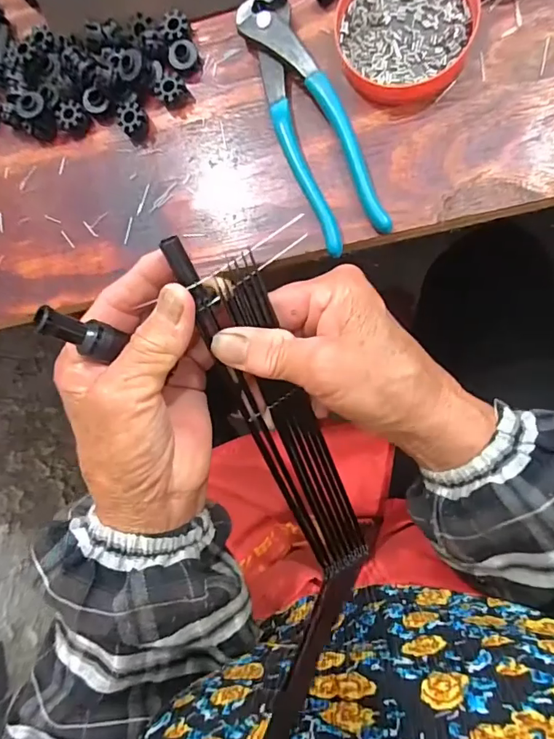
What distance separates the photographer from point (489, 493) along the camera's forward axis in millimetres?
220

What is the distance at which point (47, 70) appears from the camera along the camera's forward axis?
33.2 cm

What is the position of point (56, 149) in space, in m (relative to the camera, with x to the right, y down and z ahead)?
(-0.149, -0.150, 0.342)

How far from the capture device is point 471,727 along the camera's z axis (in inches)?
6.78

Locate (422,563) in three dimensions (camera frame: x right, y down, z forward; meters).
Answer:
(0.104, 0.138, 0.329)

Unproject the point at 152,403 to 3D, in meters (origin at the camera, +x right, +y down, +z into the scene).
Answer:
(-0.056, 0.015, 0.219)

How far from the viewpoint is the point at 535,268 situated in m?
0.51

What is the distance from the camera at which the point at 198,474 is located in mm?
247

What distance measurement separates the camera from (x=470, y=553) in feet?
0.79

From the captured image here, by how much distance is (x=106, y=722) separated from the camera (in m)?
0.24

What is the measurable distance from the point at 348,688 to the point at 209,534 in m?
0.11

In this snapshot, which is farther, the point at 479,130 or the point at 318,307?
the point at 479,130

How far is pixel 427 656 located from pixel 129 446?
0.17 meters

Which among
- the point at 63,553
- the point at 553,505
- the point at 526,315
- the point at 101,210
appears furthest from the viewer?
the point at 526,315

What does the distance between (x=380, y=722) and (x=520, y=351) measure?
42.9 cm

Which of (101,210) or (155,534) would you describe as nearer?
(155,534)

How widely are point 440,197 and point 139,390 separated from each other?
20.2 cm

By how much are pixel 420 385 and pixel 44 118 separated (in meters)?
0.30

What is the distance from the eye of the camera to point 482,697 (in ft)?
0.59

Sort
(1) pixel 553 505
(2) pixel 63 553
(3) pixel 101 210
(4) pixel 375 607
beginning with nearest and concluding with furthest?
(1) pixel 553 505 → (2) pixel 63 553 → (4) pixel 375 607 → (3) pixel 101 210

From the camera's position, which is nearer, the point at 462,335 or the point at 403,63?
the point at 403,63

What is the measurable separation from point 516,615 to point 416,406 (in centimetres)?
12.0

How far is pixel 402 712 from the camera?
7.37 inches
